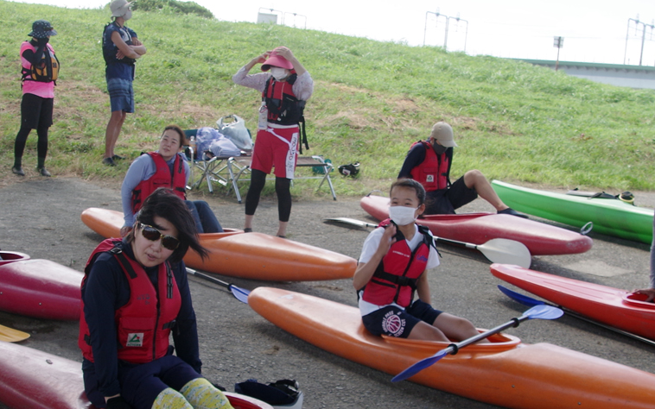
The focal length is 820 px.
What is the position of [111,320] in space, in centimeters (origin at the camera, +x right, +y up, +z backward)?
(-81, -44, -301)

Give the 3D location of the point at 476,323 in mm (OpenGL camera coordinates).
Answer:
(1026, -823, -5640)

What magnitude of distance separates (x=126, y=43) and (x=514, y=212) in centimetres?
441

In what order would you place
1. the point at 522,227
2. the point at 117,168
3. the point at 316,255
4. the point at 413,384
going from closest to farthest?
1. the point at 413,384
2. the point at 316,255
3. the point at 522,227
4. the point at 117,168

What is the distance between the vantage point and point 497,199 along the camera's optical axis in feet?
25.5

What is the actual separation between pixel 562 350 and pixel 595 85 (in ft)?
61.5

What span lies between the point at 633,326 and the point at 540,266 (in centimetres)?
207

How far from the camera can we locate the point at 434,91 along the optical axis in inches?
679

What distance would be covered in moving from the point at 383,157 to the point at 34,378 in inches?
370

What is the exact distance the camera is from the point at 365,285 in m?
4.35

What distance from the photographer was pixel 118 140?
11.4 meters

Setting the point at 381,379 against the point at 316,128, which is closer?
the point at 381,379

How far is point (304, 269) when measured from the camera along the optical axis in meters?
5.98

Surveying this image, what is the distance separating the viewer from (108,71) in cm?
901

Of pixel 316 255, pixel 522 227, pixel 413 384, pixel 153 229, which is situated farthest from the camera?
pixel 522 227

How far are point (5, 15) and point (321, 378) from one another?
16980mm

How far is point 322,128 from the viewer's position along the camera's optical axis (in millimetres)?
13667

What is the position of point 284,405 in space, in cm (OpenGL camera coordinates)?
(-18, -82, -328)

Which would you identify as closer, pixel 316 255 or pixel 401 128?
pixel 316 255

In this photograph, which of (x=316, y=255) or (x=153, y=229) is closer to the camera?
(x=153, y=229)

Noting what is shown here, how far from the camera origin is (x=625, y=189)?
11657mm

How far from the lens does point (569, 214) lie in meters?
8.75

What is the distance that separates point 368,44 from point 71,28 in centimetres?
866
